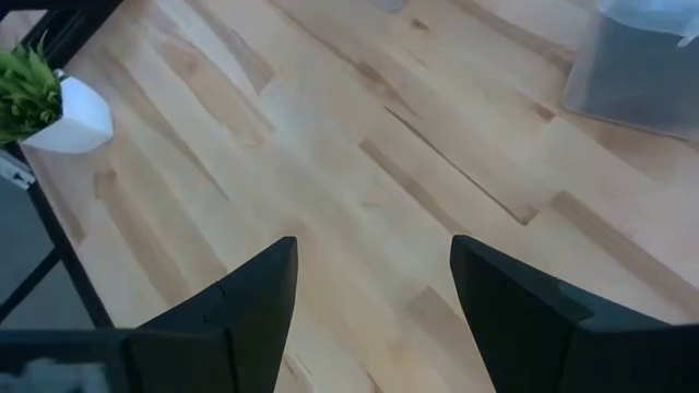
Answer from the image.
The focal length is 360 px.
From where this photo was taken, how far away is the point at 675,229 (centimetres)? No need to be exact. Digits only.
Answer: 25
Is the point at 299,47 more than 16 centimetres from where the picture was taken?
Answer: Yes.
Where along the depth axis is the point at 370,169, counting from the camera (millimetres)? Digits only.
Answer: 329
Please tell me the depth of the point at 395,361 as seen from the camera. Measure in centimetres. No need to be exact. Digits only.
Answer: 29
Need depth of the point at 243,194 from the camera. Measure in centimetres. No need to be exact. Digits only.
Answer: 36
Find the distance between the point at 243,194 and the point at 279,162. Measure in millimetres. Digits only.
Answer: 51
